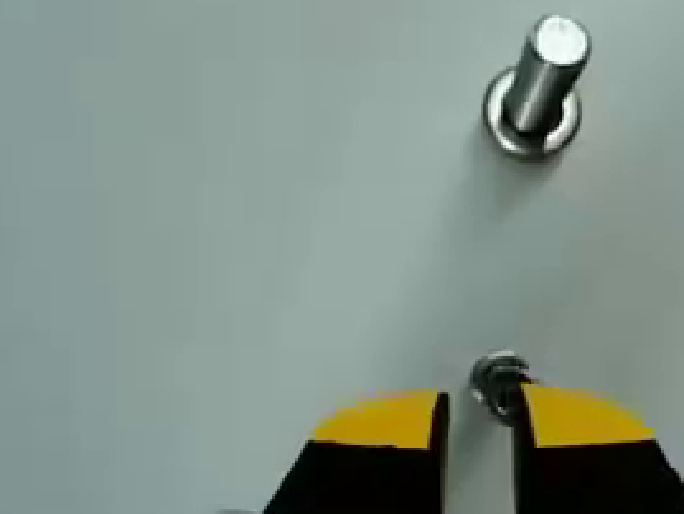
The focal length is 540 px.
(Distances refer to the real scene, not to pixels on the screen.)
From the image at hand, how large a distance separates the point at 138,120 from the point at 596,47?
205 millimetres

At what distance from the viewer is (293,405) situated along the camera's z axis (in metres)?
0.199

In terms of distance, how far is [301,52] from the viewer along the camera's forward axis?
8.53 inches

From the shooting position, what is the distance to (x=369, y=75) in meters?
0.210

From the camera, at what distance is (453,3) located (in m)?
0.209

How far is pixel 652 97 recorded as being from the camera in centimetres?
18.9

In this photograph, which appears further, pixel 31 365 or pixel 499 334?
pixel 31 365

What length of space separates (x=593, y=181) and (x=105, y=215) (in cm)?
20.5

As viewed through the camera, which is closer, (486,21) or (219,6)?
(486,21)

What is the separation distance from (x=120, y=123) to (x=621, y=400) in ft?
0.782

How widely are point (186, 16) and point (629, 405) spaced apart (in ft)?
0.830

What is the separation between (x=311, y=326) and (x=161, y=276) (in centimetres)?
6.6

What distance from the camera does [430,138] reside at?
0.203m

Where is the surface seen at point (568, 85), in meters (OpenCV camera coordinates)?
(0.067, -0.051, 0.145)

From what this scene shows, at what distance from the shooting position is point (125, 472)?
207 mm

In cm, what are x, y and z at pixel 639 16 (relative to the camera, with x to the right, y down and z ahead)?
(13.0, -10.5, 19.4)

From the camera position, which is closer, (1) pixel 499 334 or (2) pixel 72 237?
(1) pixel 499 334

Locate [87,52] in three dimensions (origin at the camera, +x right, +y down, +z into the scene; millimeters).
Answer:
(-134, -93, 237)

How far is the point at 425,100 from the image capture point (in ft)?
0.673

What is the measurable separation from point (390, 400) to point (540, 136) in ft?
0.392

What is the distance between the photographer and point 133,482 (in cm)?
20.6
